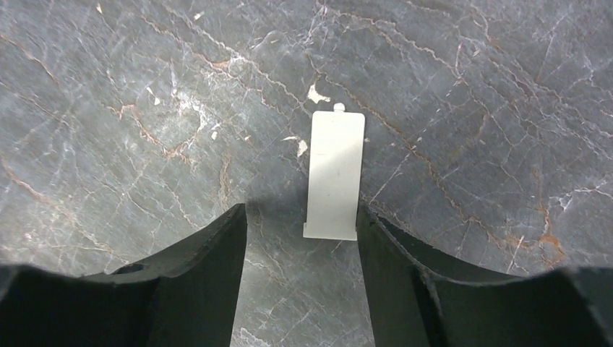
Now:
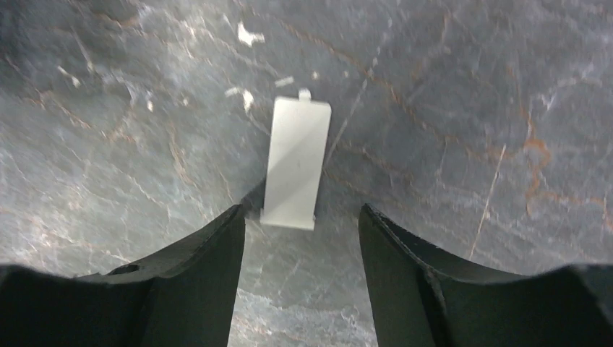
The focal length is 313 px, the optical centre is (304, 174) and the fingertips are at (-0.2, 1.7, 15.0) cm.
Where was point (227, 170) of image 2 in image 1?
[265, 206]
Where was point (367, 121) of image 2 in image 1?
[403, 189]
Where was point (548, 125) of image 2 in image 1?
[563, 225]
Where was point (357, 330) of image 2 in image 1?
out of view
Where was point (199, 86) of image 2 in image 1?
[262, 128]
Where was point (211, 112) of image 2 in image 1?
[267, 152]
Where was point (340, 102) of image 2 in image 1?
[382, 167]
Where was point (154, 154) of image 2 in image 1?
[203, 178]
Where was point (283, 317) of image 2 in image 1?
out of view
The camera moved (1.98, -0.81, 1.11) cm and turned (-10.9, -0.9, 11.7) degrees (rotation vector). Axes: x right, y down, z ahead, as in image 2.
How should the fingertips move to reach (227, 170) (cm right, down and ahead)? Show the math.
Match in image 1: (265, 206)
Lens distortion: small
Without the rotation = (265, 206) rotated by (10.9, 0.9, -11.7) degrees = (271, 153)
Disparity in x = 271 - 227 = 44 px
Pixels from centre = 271 - 304 = -33 px
Depth = (focal length * move right - pixels from centre * move ahead) / disparity = (313 * 1.98 - (-33) * 1.11) / 44 = (619.74 - (-36.63)) / 44 = 656.37 / 44 = 14.9 cm
Right of the camera = (x - centre x) * depth / focal length = (227 - 304) * 14.9 / 313 = -3.7 cm
Down from the camera = (y - centre y) * depth / focal length = (170 - 174) * 14.9 / 313 = -0.2 cm
Offset = (right, down, depth) - fingertips = (-3.7, -0.2, 14.9) - (-0.2, 1.7, 15.0) = (-3.5, -1.9, -0.1) cm
Between the fingers? maybe
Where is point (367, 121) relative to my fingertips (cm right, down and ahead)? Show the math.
Match in image 1: (403, 189)
Lens distortion: small
Without the rotation = (403, 189) rotated by (10.9, 0.9, -11.7) degrees = (405, 108)
Disparity in x = 405 - 367 = 38 px
Pixels from centre = 405 - 304 = 101 px
Depth = (focal length * move right - pixels from centre * move ahead) / disparity = (313 * 1.98 - 101 * 1.11) / 38 = (619.74 - 112.11) / 38 = 507.63 / 38 = 13.4 cm
Right of the camera = (x - centre x) * depth / focal length = (367 - 304) * 13.4 / 313 = 2.7 cm
Down from the camera = (y - centre y) * depth / focal length = (121 - 174) * 13.4 / 313 = -2.3 cm
Offset = (right, down, depth) - fingertips = (2.7, -2.3, 13.4) - (-0.2, 1.7, 15.0) = (2.9, -4.0, -1.6) cm
Between the fingers? no
